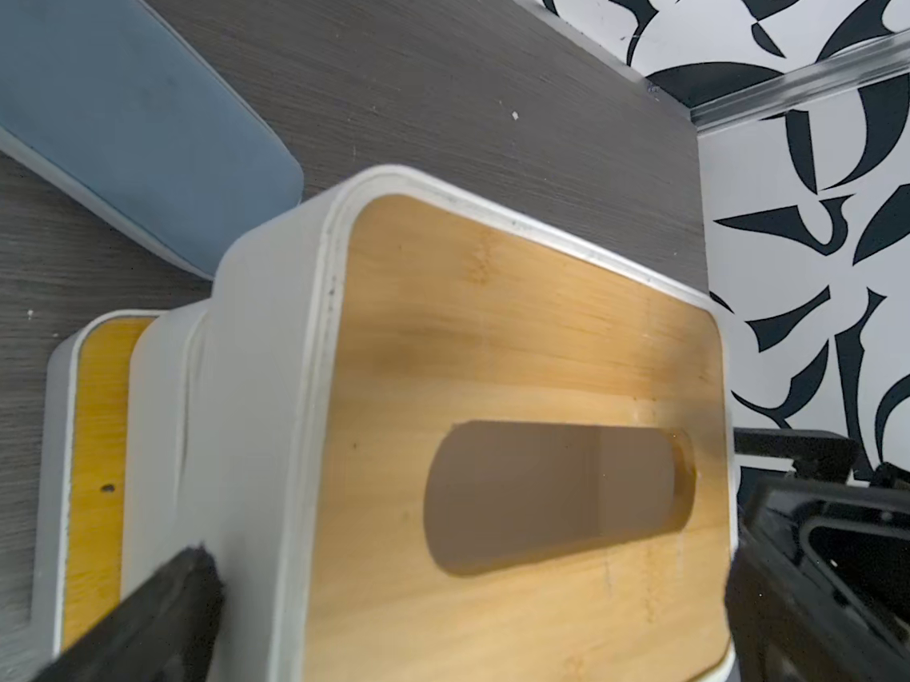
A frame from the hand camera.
Would a rightward sideways sweep of the gripper, in the camera's view, be the direction that could clip the blue-grey soft pouch? no
If this photo were flipped upside down, would the yellow strip appear below the blue-grey soft pouch? no
Does dragging the blue-grey soft pouch leftward take it away from the middle of the image? yes
Suppose the picture is drawn on a screen starting at its bottom row. Which shows up first, the blue-grey soft pouch or the yellow strip? the yellow strip
Measuring the gap starting at the gripper and ending at the yellow strip, which direction would the ruler point, from the camera's view, left or right? left
